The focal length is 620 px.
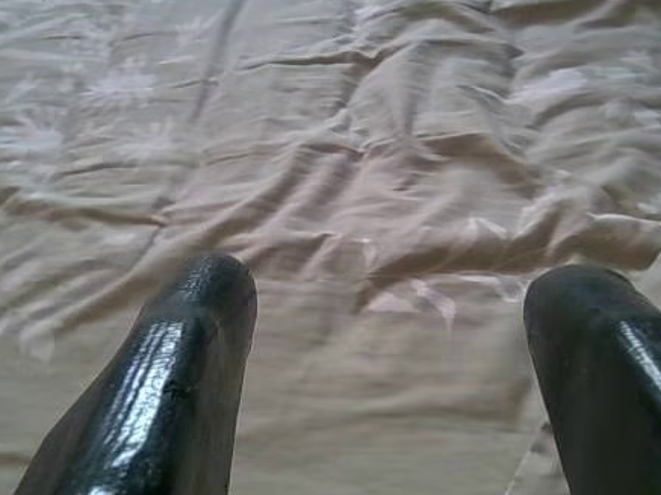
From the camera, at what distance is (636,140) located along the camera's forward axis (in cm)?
47.2

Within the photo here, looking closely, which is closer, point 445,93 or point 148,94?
point 445,93

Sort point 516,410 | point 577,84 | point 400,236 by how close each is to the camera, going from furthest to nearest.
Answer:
point 577,84 → point 400,236 → point 516,410

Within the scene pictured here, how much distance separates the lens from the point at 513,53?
0.568 m

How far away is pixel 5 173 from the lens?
57.2 cm

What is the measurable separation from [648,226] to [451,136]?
172mm

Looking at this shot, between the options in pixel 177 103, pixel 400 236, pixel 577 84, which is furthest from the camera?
pixel 177 103

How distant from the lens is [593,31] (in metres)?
0.569

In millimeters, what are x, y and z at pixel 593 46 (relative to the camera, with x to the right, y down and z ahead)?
(246, -189, 556)

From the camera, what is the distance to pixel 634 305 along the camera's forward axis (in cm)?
7.6

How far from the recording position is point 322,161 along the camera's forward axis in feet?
1.687

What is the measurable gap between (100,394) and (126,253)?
440 millimetres

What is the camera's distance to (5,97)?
0.654 metres

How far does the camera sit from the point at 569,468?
0.288 feet

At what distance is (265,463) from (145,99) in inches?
16.04

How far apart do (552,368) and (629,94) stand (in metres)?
0.496

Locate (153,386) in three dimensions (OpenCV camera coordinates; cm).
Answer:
(-1.8, 1.5, 6.3)

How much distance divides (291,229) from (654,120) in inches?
12.25

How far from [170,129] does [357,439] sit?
1.174 feet

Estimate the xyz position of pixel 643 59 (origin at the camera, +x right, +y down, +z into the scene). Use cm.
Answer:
(28.4, -17.0, 53.6)

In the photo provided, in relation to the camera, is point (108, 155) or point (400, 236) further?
point (108, 155)

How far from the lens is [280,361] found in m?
0.400
